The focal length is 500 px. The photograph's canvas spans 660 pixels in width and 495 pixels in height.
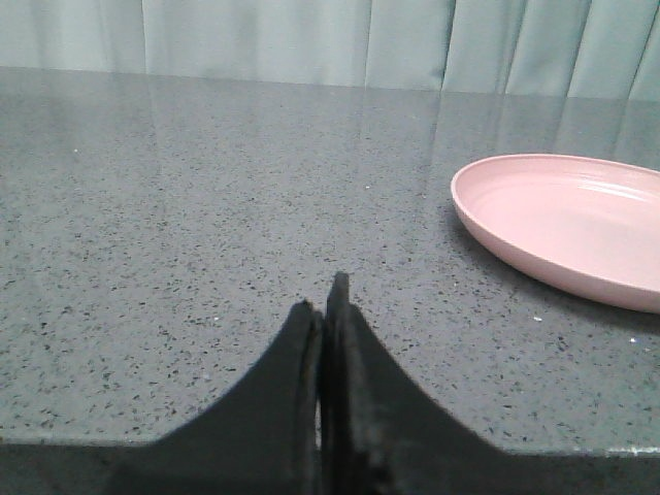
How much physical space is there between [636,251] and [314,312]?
28.0cm

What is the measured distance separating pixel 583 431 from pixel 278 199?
0.800ft

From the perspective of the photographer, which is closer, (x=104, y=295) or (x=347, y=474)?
(x=347, y=474)

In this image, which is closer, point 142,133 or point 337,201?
point 337,201

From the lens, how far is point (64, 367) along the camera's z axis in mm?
209

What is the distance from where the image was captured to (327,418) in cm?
10.0

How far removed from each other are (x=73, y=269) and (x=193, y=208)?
9.4 cm

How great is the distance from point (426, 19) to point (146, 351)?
642 mm

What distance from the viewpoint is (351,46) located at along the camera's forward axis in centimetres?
73.6

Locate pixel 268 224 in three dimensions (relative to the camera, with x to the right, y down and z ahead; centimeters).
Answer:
(-4.1, 0.0, 33.5)

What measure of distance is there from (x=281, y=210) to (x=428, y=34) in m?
0.49

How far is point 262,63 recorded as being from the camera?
0.74m

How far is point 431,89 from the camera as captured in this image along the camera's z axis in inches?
30.04

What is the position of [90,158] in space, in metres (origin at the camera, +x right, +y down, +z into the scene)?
(-0.203, -0.056, 0.431)

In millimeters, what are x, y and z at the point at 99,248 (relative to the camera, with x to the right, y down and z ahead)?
(-135, 14, 298)

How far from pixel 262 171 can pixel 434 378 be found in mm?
257

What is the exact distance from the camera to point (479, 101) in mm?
705

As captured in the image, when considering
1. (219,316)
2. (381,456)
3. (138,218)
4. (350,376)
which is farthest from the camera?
(138,218)

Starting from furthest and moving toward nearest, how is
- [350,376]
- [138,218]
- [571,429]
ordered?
[138,218], [571,429], [350,376]

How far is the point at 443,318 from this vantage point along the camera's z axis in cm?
25.1

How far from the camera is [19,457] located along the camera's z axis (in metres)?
0.18

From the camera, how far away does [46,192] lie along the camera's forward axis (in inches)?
14.33

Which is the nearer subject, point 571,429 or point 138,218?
point 571,429
